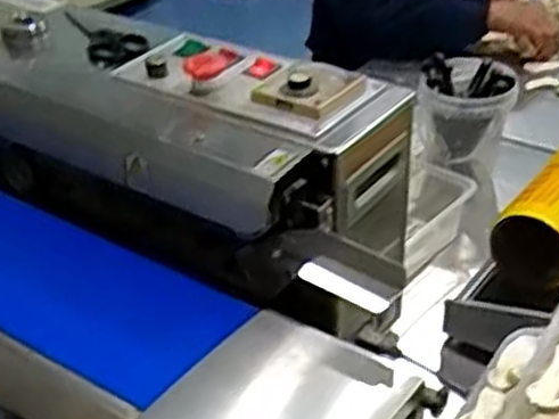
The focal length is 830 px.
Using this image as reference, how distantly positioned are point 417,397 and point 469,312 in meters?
0.256

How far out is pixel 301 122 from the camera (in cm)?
68.3

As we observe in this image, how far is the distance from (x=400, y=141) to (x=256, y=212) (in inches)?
6.43

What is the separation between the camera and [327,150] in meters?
0.660

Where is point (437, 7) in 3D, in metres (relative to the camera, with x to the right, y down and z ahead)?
(0.268, -0.339, 1.450)

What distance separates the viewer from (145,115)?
0.736m

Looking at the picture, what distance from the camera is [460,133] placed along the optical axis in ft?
3.482

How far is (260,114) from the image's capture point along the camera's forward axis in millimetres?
696

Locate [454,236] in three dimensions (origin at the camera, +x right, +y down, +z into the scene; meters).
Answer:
(0.212, 0.033, 1.010)

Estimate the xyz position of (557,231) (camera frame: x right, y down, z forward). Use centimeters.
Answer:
(26.9, 2.2, 80.8)

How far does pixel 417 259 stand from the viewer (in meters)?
0.965

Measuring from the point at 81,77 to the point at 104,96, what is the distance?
4.2 cm

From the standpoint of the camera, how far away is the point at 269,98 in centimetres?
71.5

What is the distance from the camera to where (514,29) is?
1.408 meters

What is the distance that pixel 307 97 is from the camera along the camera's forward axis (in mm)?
708
